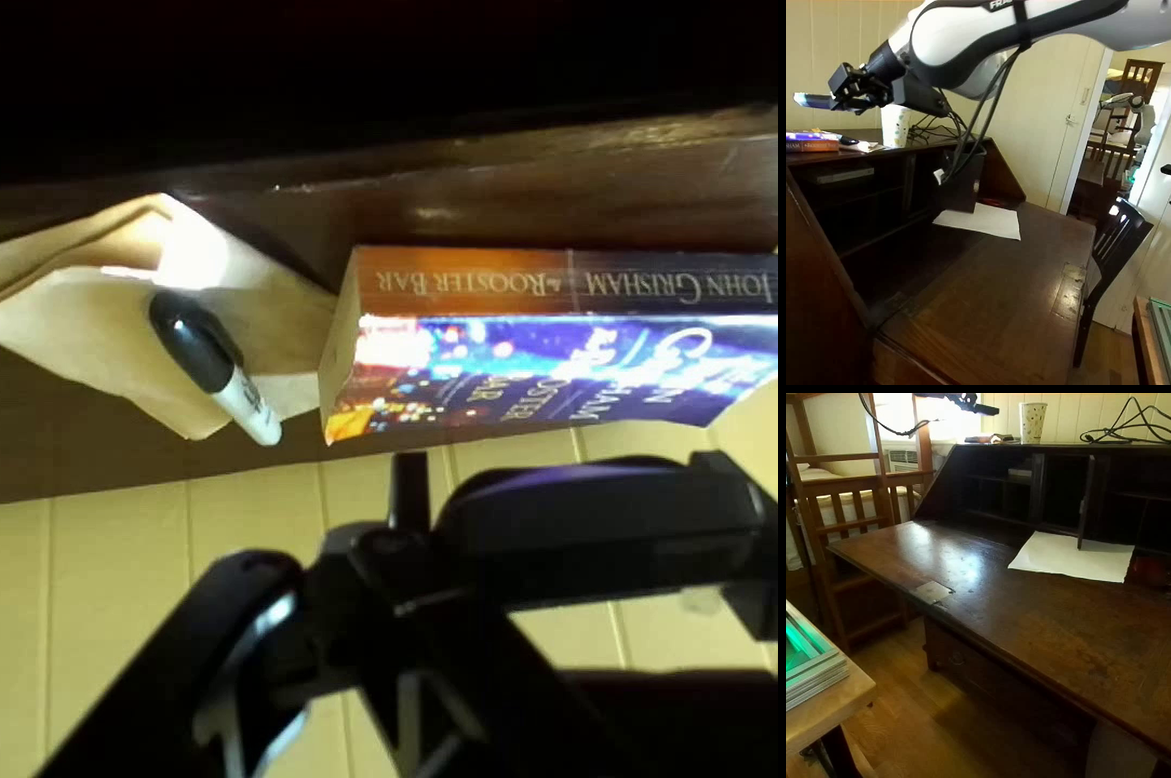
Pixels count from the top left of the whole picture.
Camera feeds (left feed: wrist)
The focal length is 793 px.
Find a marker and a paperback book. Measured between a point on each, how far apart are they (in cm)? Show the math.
Marker: at (217, 362), depth ~ 28.9 cm
Paperback book: at (589, 369), depth ~ 31.1 cm
Gap in the image plane ~ 14.1 cm
Depth gap = 31.1 - 28.9 = 2.2 cm
Straight-line distance = sqrt(gap in the image plane**2 + depth gap**2) = sqrt(14.1**2 + 2.2**2) = 14.3 cm
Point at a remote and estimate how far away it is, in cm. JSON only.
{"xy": [611, 529], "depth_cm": 13.0}
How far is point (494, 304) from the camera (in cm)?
27.0
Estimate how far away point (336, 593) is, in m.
0.119
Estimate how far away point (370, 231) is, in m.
0.260
